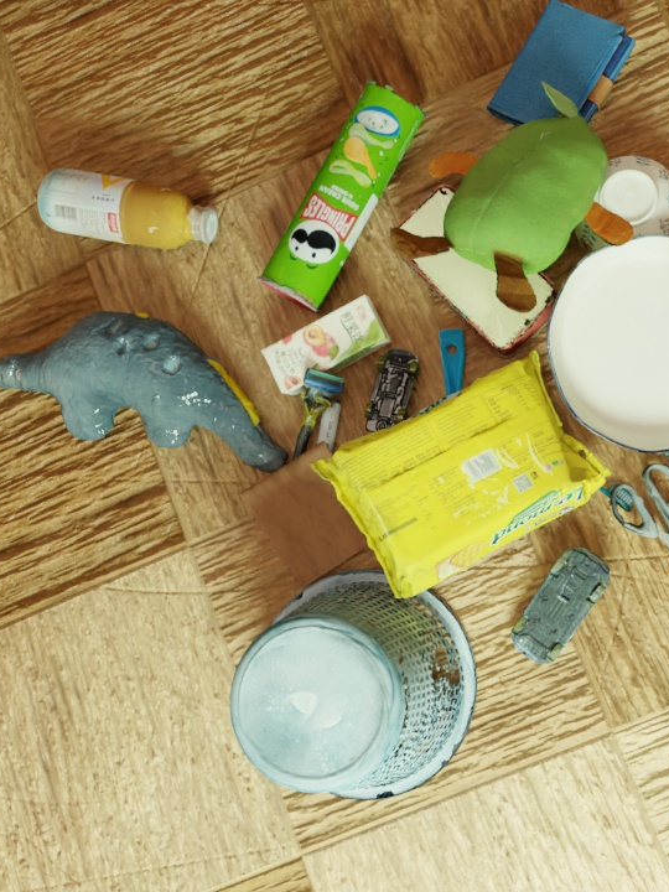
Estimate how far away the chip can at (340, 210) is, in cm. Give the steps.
Edges: (398, 95), (287, 296)
True size across the view ≈ 23.5 cm
Size in pixels = √((398 - 287)² + (296 - 95)²) = 230 px
Focal length ≈ 1140 px
Distance from the camera = focal length × true size / size in pixels = 1140 × 23.5 / 230 = 116.5 cm
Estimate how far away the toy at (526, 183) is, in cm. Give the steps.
Edges: (407, 259), (591, 126)
True size across the view ≈ 21.3 cm
Size in pixels = √((591 - 407)² + (259 - 126)²) = 227 px
Distance from the camera = focal length × true size / size in pixels = 1140 × 21.3 / 227 = 107.0 cm
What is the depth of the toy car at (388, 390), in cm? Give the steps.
Edges: (398, 348), (377, 431)
True size across the view ≈ 8.6 cm
Size in pixels = √((398 - 377)² + (431 - 348)²) = 86 px
Distance from the camera = focal length × true size / size in pixels = 1140 × 8.6 / 86 = 114.0 cm
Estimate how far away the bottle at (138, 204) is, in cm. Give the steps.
Edges: (36, 194), (217, 228)
True size across the view ≈ 19.5 cm
Size in pixels = √((217 - 36)² + (228 - 194)²) = 184 px
Distance from the camera = focal length × true size / size in pixels = 1140 × 19.5 / 184 = 120.8 cm
